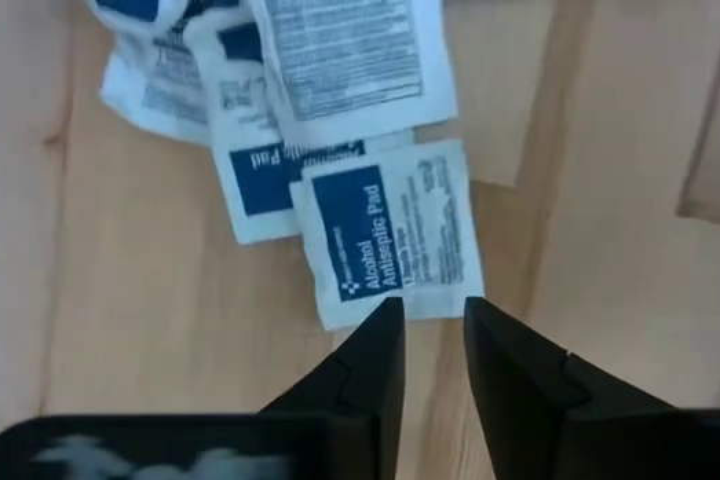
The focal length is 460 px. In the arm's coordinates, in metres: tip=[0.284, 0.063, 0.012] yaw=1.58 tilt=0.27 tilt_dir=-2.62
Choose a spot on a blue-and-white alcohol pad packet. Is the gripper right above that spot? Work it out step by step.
Blue-and-white alcohol pad packet: pixel (383, 234)
Where the gripper would land: (448, 303)
Offset right in the image ≈ -0.018 m
Offset up in the image ≈ 0.019 m
Image right, in the arm's axes = (cos(yaw), sin(yaw)) = (cos(1.58), sin(1.58)) = (-0.009, 1.000)
Image up, in the arm's axes = (-sin(yaw), cos(yaw)) = (-1.000, -0.009)
Move = offset right × image right + offset up × image up = -0.018 × (-0.009, 1.000) + 0.019 × (-1.000, -0.009) = (-0.019, -0.018) m
Goal = tip + move = (0.284, 0.063) + (-0.019, -0.018) = (0.265, 0.045) m
Length of the move = √((-0.019)² + (-0.018)²) = 0.026 m
Lined up (within 0.02 m)? 0.026 ≥ 0.02, so no
